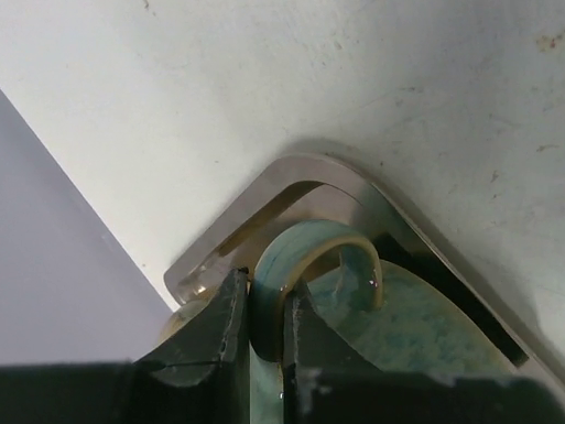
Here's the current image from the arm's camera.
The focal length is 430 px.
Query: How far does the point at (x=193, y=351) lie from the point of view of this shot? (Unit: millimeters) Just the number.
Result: 81
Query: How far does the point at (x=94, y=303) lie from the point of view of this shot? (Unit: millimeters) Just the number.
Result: 388
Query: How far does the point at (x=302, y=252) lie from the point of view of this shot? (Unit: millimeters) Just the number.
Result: 124
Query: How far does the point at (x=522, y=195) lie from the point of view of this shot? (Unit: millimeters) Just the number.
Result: 135
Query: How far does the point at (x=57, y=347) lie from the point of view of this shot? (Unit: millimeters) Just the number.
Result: 364
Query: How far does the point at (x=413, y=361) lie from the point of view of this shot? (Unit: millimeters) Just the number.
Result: 126
